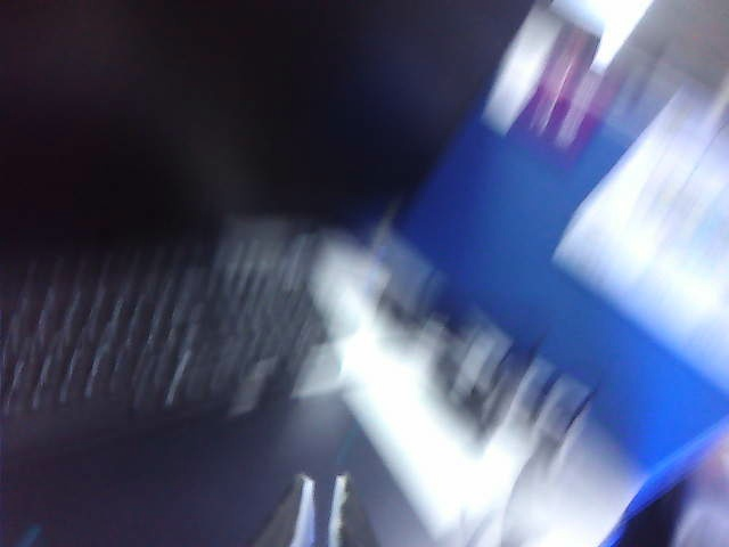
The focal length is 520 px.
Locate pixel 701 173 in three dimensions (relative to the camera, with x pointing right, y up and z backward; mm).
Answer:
(390, 121, -620)

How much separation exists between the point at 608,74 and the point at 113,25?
60.1cm

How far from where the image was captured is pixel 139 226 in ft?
1.42

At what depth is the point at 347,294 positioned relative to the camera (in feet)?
2.38

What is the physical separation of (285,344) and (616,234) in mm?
458

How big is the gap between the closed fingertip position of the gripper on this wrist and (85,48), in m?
0.32

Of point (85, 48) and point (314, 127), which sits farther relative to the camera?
point (314, 127)

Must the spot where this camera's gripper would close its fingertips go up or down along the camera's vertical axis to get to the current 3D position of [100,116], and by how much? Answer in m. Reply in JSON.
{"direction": "up", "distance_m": 0.142}

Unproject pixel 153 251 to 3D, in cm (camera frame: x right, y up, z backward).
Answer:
(-22.2, 2.4, -52.2)

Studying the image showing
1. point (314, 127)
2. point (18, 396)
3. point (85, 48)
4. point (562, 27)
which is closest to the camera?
point (85, 48)

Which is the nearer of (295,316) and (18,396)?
(18,396)

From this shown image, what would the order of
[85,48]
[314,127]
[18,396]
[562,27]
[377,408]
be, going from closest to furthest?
1. [85,48]
2. [18,396]
3. [314,127]
4. [377,408]
5. [562,27]

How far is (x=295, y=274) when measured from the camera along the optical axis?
24.52 inches

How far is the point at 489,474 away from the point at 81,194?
1.581 ft

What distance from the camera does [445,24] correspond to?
0.46 metres

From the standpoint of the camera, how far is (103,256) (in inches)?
19.27

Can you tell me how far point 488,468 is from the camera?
0.58m

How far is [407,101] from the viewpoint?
0.51m

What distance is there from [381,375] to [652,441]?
387 millimetres

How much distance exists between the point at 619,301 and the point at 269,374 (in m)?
0.48

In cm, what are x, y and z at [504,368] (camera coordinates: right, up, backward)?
(19.5, -14.1, -77.9)

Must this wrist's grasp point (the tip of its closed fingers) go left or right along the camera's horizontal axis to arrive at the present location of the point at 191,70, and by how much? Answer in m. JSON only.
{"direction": "left", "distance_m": 0.115}

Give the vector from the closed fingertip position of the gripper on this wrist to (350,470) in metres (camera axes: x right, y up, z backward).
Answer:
(-0.013, -0.142, -0.382)

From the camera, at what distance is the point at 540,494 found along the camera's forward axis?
0.64m

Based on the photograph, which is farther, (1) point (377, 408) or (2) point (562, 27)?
(2) point (562, 27)

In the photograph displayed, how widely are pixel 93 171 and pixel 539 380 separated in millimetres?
665

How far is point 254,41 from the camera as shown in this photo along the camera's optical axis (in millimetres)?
367
